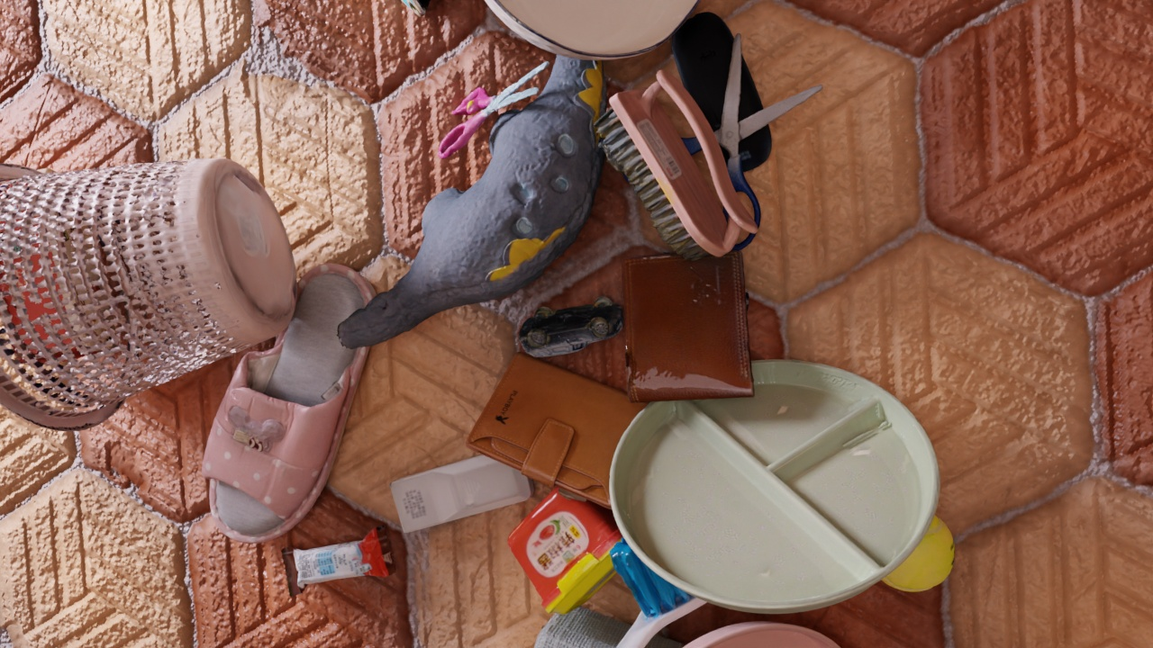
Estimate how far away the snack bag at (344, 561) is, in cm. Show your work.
Edge pixels: (285, 572), (391, 549)
Actual size parallel to the image plane ≈ 9.8 cm
Size in the image = √((391 - 285)² + (572 - 549)²) = 108 px
Focal length ≈ 830 px
Distance from the camera = focal length × actual size / size in the image = 830 × 9.8 / 108 = 75.3 cm
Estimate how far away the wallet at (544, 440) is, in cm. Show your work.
Edge pixels: (468, 436), (608, 489)
Actual size parallel to the image plane ≈ 12.4 cm
Size in the image = √((608 - 468)² + (489 - 436)²) = 150 px
Distance from the camera = focal length × actual size / size in the image = 830 × 12.4 / 150 = 68.6 cm
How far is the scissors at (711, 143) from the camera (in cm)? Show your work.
Edge pixels: (740, 37), (655, 226)
Actual size parallel to the image plane ≈ 16.6 cm
Size in the image = √((740 - 655)² + (226 - 37)²) = 207 px
Distance from the camera = focal length × actual size / size in the image = 830 × 16.6 / 207 = 66.6 cm
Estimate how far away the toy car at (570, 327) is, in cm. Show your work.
Edge pixels: (518, 337), (623, 319)
Actual size parallel to the image plane ≈ 9.0 cm
Size in the image = √((623 - 518)² + (337 - 319)²) = 107 px
Distance from the camera = focal length × actual size / size in the image = 830 × 9.0 / 107 = 69.8 cm
